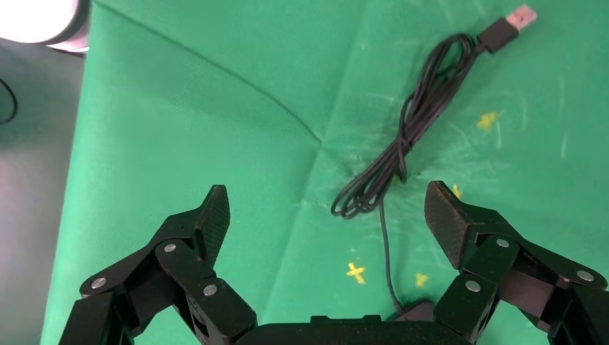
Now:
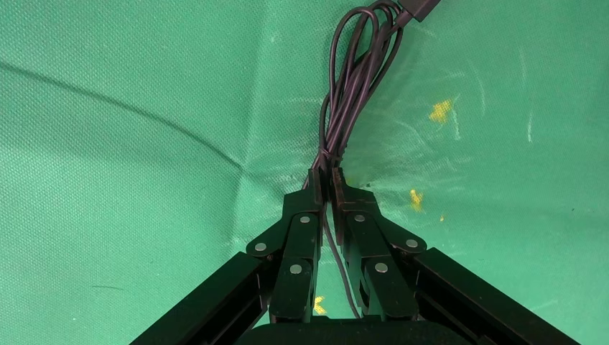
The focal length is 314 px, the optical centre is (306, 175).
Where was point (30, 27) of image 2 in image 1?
[197, 17]
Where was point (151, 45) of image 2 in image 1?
[274, 39]
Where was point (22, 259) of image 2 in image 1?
[145, 188]
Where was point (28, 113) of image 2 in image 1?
[179, 77]
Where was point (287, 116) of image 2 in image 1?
[364, 107]
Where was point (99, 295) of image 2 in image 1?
hidden
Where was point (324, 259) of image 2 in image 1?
[373, 234]
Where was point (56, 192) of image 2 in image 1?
[182, 139]
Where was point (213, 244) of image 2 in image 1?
[286, 202]
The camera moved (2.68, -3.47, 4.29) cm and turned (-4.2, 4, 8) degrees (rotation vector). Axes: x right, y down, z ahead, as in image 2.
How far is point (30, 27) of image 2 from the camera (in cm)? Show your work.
In image 1: (197, 17)
Lens distortion: small
With the camera's turn undone = (197, 17) rotated by (4.2, -4, -8) degrees = (142, 1)
Disparity in x = 142 - 30 = 112 px
Pixels from centre = 142 - 306 = -164 px
Depth = (focal length * move right - pixels from centre * move ahead) / disparity = (314 * 2.68 - (-164) * 4.29) / 112 = (841.52 - (-703.56)) / 112 = 1545.08 / 112 = 13.8 cm
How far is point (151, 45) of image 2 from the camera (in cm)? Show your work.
In image 1: (274, 39)
Lens distortion: small
With the camera's turn undone = (274, 39) rotated by (4.2, -4, -8) degrees = (229, 17)
Disparity in x = 229 - 151 = 78 px
Pixels from centre = 229 - 306 = -77 px
Depth = (focal length * move right - pixels from centre * move ahead) / disparity = (314 * 2.68 - (-77) * 4.29) / 78 = (841.52 - (-330.33)) / 78 = 1171.85 / 78 = 15.0 cm
